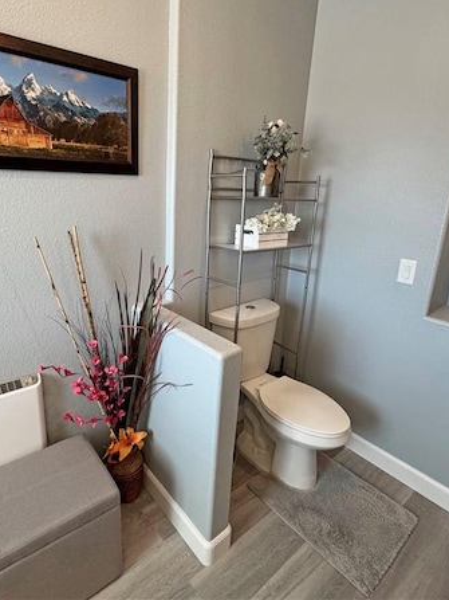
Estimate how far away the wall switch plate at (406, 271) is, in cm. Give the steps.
Opposite edges: (408, 259), (404, 284)
Actual size ~ 12.7 cm
Size in pixels = sqrt((408 - 404)**2 + (284 - 259)**2) = 25 px
Focal length ~ 340 px
Depth = focal length * actual size / size in pixels = 340 * 12.7 / 25 = 172.7 cm
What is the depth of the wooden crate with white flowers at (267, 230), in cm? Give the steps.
Opposite edges: (235, 247), (298, 216)
Actual size ~ 34.3 cm
Size in pixels = sqrt((298 - 235)**2 + (247 - 216)**2) = 70 px
Depth = focal length * actual size / size in pixels = 340 * 34.3 / 70 = 166.6 cm
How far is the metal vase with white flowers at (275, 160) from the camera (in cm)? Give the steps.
Opposite edges: (278, 119), (278, 196)
Actual size ~ 37.6 cm
Size in pixels = 196 - 119 = 77 px
Depth = focal length * actual size / size in pixels = 340 * 37.6 / 77 = 166.0 cm
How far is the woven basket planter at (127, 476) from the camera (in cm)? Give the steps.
Opposite edges: (110, 460), (127, 504)
Actual size ~ 21.4 cm
Size in pixels = sqrt((127 - 110)**2 + (504 - 460)**2) = 47 px
Depth = focal length * actual size / size in pixels = 340 * 21.4 / 47 = 154.8 cm
